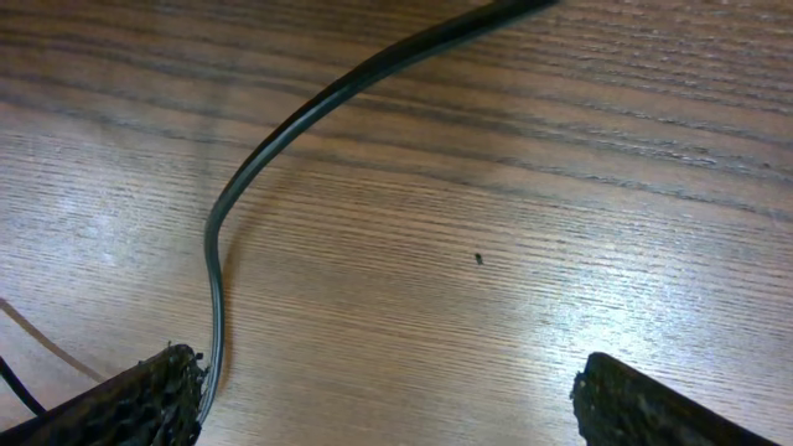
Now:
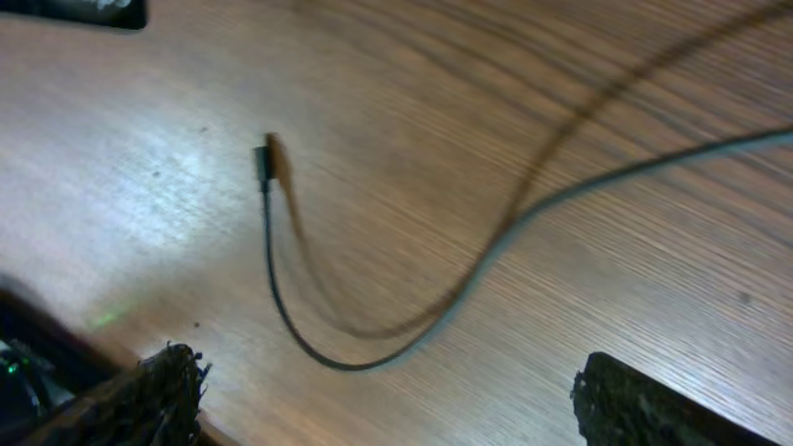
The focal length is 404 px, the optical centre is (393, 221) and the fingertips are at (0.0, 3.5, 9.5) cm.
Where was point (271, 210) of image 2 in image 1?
out of view
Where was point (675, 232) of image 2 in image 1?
[377, 212]
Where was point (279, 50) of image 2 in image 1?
out of view
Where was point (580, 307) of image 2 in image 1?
[336, 319]
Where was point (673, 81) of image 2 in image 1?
[275, 40]
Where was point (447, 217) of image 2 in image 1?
[155, 272]
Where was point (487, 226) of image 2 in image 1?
[201, 267]
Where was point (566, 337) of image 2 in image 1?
[342, 352]
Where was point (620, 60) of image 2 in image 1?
[208, 35]
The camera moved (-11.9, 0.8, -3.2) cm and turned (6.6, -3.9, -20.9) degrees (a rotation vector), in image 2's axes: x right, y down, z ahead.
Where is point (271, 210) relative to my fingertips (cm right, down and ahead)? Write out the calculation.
Match in image 1: out of view, so can't triangulate
Estimated depth ~ 23.7 cm
Right of the camera = (x - centre x) * depth / focal length = (271 - 393) * 23.7 / 404 = -7.2 cm
Down from the camera = (y - centre y) * depth / focal length = (210 - 221) * 23.7 / 404 = -0.6 cm
Offset = (right, down, depth) - fingertips = (-7.2, -0.6, 23.7) - (0.0, 3.5, 9.5) = (-7.2, -4.1, 14.2) cm
Between the fingers? no
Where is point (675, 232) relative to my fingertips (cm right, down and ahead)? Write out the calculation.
Match in image 1: (377, 212)
Lens distortion: small
With the camera's turn undone = (377, 212) rotated by (-6.6, 3.9, 20.9) degrees = (400, 257)
Parallax in x = 400 - 675 = -275 px
Pixels from centre = 400 - 393 = 7 px
Depth = (focal length * move right - pixels from centre * move ahead) / parallax = (404 * (-11.9) - 7 * (-3.2)) / (-275) = (-4807.6 - (-22.4)) / (-275) = -4785.2 / (-275) = 17.4 cm
Right of the camera ~ 12.3 cm
Down from the camera ~ 0.5 cm
Offset = (right, down, depth) - fingertips = (12.3, 0.5, 17.4) - (0.0, 3.5, 9.5) = (12.3, -3.0, 7.9) cm
Between the fingers? no
